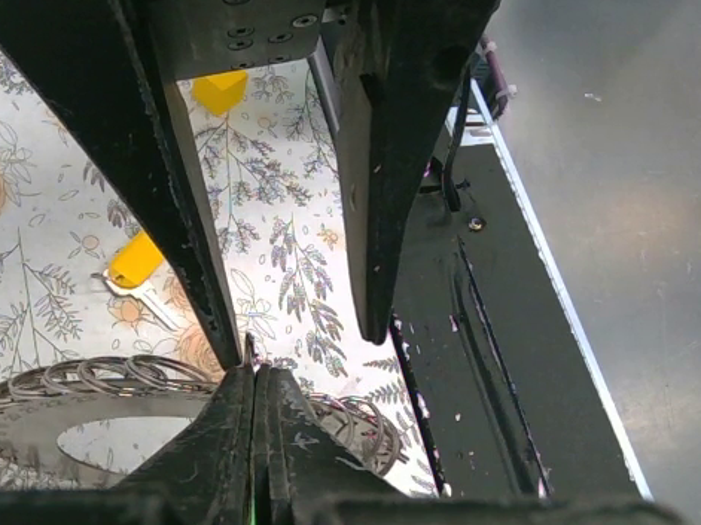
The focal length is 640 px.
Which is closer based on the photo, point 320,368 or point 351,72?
point 351,72

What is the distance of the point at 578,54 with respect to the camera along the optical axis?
577 mm

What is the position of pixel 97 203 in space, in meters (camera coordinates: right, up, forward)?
(-0.152, 0.036, 0.371)

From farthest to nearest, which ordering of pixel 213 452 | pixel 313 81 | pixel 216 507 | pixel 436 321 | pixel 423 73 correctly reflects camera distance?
pixel 313 81, pixel 436 321, pixel 423 73, pixel 213 452, pixel 216 507

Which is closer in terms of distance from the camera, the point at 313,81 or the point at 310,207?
the point at 310,207

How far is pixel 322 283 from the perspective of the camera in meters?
0.393

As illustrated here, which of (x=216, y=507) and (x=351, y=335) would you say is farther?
(x=351, y=335)

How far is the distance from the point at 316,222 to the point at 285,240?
0.026 m

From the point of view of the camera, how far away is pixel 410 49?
0.112 meters

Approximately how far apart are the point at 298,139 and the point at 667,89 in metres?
0.345

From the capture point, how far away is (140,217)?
0.126 m

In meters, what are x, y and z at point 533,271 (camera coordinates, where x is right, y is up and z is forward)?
(0.120, -0.007, 0.443)

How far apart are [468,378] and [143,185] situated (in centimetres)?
30.3

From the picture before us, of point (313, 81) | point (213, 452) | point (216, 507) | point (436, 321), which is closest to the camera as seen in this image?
point (216, 507)

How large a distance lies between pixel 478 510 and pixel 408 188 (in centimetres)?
10.7

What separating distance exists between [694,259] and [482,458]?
24.5cm

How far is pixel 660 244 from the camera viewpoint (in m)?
0.495

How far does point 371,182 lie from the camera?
0.437ft

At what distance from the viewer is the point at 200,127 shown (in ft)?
1.381

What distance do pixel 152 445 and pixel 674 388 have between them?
0.332 metres

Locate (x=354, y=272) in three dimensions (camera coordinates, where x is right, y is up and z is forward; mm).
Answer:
(1, -3, 160)

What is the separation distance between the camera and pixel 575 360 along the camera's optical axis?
42.0 cm

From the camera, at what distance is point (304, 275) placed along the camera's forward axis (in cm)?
39.1
